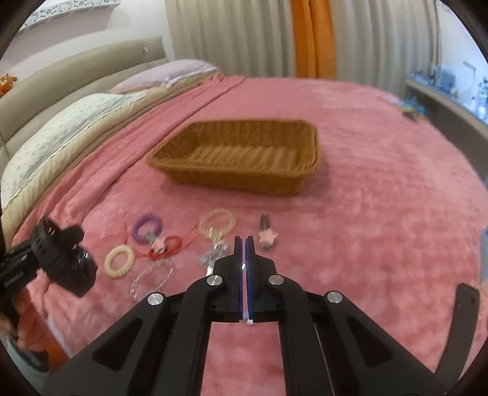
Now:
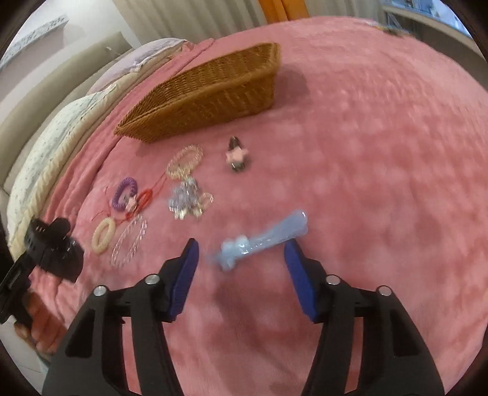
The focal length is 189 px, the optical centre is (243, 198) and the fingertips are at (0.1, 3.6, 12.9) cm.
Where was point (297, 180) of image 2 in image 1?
[310, 268]
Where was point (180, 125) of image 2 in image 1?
[213, 183]
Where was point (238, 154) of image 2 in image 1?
[270, 236]
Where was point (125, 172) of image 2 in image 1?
[147, 203]
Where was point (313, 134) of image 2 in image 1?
[328, 232]
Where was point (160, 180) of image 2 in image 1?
[191, 233]
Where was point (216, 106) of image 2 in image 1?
[253, 182]
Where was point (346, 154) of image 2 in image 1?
[349, 255]
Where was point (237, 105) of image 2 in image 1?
[271, 186]
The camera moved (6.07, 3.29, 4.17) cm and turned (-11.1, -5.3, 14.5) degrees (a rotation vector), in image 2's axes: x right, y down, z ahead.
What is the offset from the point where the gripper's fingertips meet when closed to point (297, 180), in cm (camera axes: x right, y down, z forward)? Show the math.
Match in image 1: (310, 268)
Lens distortion: too large to triangulate
Depth ≈ 14.6 cm
Right of the camera = (x − centre x) × depth ÷ focal length = (297 − 243) × 14.6 ÷ 189 = 4.2 cm
Down from the camera = (y − centre y) × depth ÷ focal length = (180 − 198) × 14.6 ÷ 189 = -1.4 cm
From the fingertips = (right, down, depth) − fingertips = (4.2, -1.4, 14.6) − (0.1, 3.6, 12.9) = (4.1, -5.0, 1.7) cm
Would the fingertips close on that exact spot? no
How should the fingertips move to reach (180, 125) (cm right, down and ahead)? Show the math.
Match in image 1: (213, 183)
Lens distortion: too large to triangulate
Depth ≈ 24.3 cm
Right of the camera ≈ -8.9 cm
Down from the camera ≈ -10.3 cm
From the fingertips = (right, down, depth) − fingertips = (-8.9, -10.3, 24.3) − (0.1, 3.6, 12.9) = (-9.0, -13.9, 11.4) cm
Would the fingertips close on that exact spot? no
